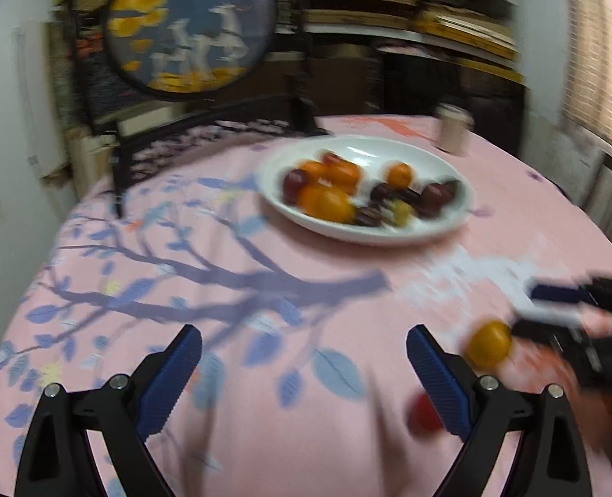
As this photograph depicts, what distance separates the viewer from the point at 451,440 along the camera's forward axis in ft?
0.38

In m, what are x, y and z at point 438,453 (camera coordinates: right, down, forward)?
(0.080, 0.122, 0.111)

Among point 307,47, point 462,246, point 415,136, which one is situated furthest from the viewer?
point 415,136

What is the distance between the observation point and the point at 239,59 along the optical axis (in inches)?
14.28

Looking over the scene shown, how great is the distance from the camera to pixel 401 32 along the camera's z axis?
2.928ft

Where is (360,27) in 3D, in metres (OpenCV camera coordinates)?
(0.247, -0.983, 0.879)

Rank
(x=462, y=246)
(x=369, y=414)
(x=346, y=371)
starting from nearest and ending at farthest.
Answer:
(x=369, y=414) < (x=346, y=371) < (x=462, y=246)

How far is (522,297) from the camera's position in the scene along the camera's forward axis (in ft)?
0.62

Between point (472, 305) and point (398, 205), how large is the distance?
120mm

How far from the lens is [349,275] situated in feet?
0.73

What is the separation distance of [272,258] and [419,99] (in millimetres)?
2307

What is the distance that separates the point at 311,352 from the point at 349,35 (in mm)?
1327

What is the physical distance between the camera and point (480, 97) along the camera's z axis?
1.43m

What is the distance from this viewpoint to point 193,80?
13.37 inches

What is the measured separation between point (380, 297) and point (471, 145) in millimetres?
501

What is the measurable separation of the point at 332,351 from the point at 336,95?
3.797ft

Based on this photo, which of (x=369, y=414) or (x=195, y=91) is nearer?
(x=369, y=414)

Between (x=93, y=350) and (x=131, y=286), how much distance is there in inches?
3.01

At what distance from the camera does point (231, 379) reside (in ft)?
0.51

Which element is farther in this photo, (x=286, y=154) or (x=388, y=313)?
(x=286, y=154)

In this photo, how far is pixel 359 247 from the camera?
0.25 meters

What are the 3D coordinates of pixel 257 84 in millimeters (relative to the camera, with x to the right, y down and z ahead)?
(-205, -704, 986)

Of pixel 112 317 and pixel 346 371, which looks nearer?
pixel 346 371
